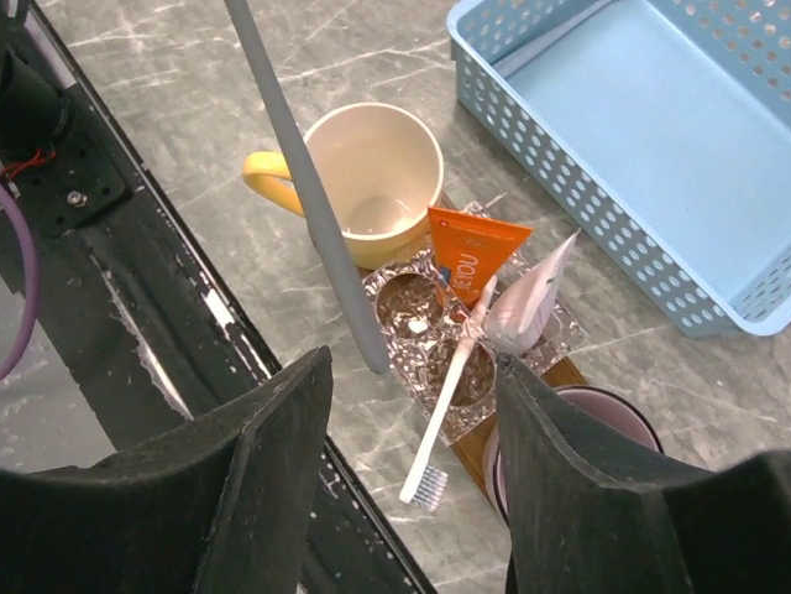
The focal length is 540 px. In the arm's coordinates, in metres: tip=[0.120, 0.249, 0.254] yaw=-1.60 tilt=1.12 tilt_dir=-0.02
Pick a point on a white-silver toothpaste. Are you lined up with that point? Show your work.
White-silver toothpaste: pixel (528, 303)
Going straight down, the gripper lands at: (428, 395)
Gap right in the picture ≈ 0.043 m
Gap up in the picture ≈ 0.032 m
Picture right, in the arm's axes = (cos(yaw), sin(yaw)) = (cos(-1.60), sin(-1.60)) = (-0.029, -1.000)
Picture up, in the arm's axes = (-sin(yaw), cos(yaw)) = (1.000, -0.029)
Move = gap right × picture right + gap up × picture up = 0.043 × (-0.029, -1.000) + 0.032 × (1.000, -0.029) = (0.031, -0.044) m
Goal = tip + move = (0.120, 0.249) + (0.031, -0.044) = (0.151, 0.205) m
Distance to move = √(0.031² + (-0.044)²) = 0.054 m
Lined up (within 0.02 m)? 0.054 ≥ 0.02, so no
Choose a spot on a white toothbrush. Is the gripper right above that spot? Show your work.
White toothbrush: pixel (448, 396)
Going straight down, the gripper lands at: (428, 395)
Gap right in the picture ≈ 0.010 m
Gap up in the picture ≈ -0.001 m
Picture right, in the arm's axes = (cos(yaw), sin(yaw)) = (cos(-1.60), sin(-1.60)) = (-0.029, -1.000)
Picture up, in the arm's axes = (-sin(yaw), cos(yaw)) = (1.000, -0.029)
Move = gap right × picture right + gap up × picture up = 0.010 × (-0.029, -1.000) + (-0.001) × (1.000, -0.029) = (-0.001, -0.010) m
Goal = tip + move = (0.120, 0.249) + (-0.001, -0.010) = (0.119, 0.239) m
Distance to move = √((-0.001)² + (-0.010)²) = 0.010 m
Lined up (within 0.02 m)? 0.010 < 0.02, so yes
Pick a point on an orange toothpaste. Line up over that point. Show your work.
Orange toothpaste: pixel (471, 260)
Going straight down, the gripper lands at: (428, 395)
Gap right in the picture ≈ 0.022 m
Gap up in the picture ≈ 0.064 m
Picture right, in the arm's axes = (cos(yaw), sin(yaw)) = (cos(-1.60), sin(-1.60)) = (-0.029, -1.000)
Picture up, in the arm's axes = (-sin(yaw), cos(yaw)) = (1.000, -0.029)
Move = gap right × picture right + gap up × picture up = 0.022 × (-0.029, -1.000) + 0.064 × (1.000, -0.029) = (0.063, -0.024) m
Goal = tip + move = (0.120, 0.249) + (0.063, -0.024) = (0.183, 0.225) m
Distance to move = √(0.063² + (-0.024)²) = 0.067 m
Lined up before moving (within 0.02 m)? 0.067 ≥ 0.02, so no
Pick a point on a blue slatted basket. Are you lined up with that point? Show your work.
Blue slatted basket: pixel (689, 135)
Going straight down, the gripper lands at: (428, 395)
Gap right in the picture ≈ 0.208 m
Gap up in the picture ≈ 0.215 m
Picture right, in the arm's axes = (cos(yaw), sin(yaw)) = (cos(-1.60), sin(-1.60)) = (-0.029, -1.000)
Picture up, in the arm's axes = (-sin(yaw), cos(yaw)) = (1.000, -0.029)
Move = gap right × picture right + gap up × picture up = 0.208 × (-0.029, -1.000) + 0.215 × (1.000, -0.029) = (0.209, -0.214) m
Goal = tip + move = (0.120, 0.249) + (0.209, -0.214) = (0.329, 0.035) m
Distance to move = √(0.209² + (-0.214)²) = 0.299 m
Lined up (within 0.02 m)? 0.299 ≥ 0.02, so no
